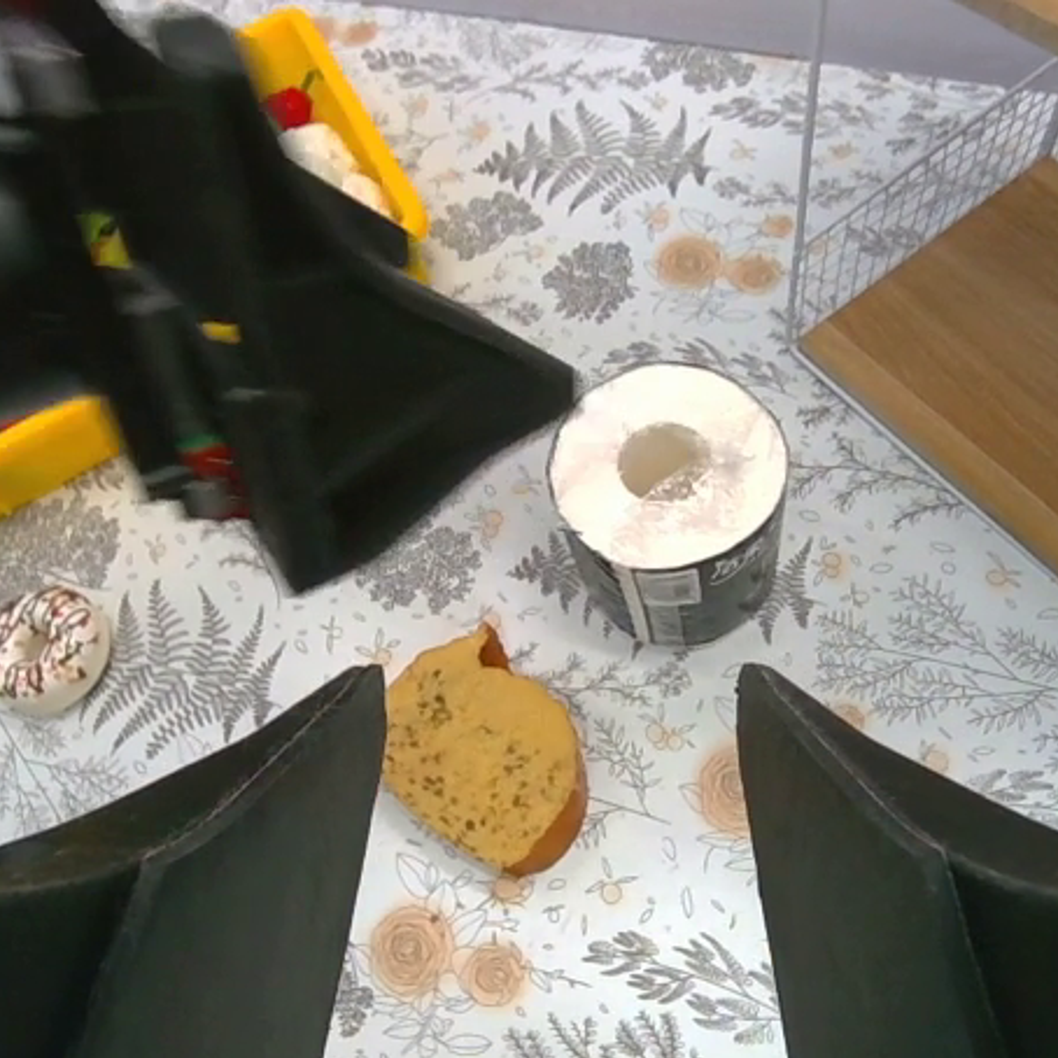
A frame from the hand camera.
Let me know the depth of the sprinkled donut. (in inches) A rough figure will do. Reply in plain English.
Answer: 19 in, roughly.
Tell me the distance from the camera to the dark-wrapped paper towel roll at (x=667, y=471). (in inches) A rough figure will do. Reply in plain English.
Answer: Estimated at 16 in.
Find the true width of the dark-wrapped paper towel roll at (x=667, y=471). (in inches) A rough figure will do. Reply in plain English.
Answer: roughly 4 in
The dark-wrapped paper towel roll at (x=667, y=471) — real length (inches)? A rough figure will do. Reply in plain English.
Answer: close to 5 in
